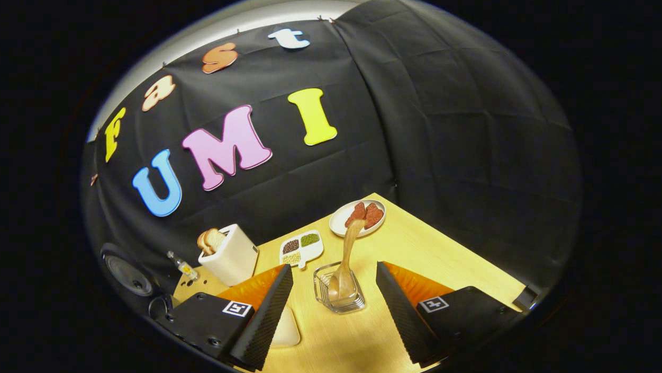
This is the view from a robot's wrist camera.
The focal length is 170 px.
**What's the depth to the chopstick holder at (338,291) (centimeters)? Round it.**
25 centimeters

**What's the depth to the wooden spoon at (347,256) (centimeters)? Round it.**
26 centimeters

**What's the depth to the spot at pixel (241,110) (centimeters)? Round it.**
59 centimeters

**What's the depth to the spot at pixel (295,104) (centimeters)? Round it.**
69 centimeters

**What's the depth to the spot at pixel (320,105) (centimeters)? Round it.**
73 centimeters

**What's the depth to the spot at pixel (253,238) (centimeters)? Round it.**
72 centimeters

